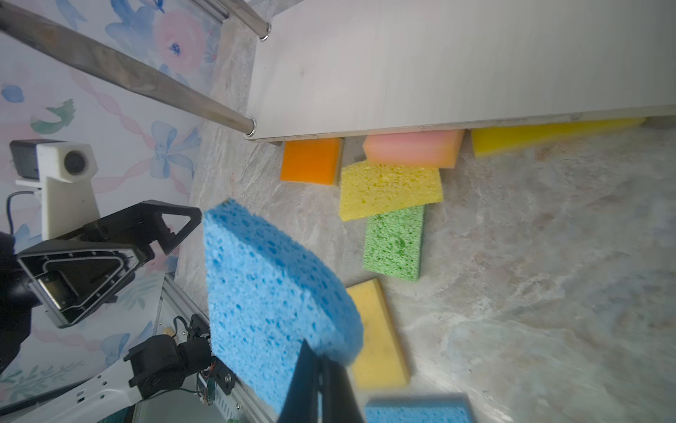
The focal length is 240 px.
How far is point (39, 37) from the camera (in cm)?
21.7
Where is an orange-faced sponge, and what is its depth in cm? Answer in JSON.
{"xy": [311, 163], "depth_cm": 38.6}
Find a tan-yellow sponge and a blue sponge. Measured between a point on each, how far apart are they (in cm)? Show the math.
Tan-yellow sponge: pixel (379, 188), depth ≈ 28.7 cm
Blue sponge: pixel (383, 410), depth ≈ 28.6 cm
Offset in the image plane ≈ 25.1 cm
Depth offset = 28.7 - 28.6 = 0.1 cm
Total distance = √(offset in the image plane² + depth offset²) = √(25.1² + 0.1²) = 25.1 cm
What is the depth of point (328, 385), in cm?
6.6
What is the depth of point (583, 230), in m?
0.21
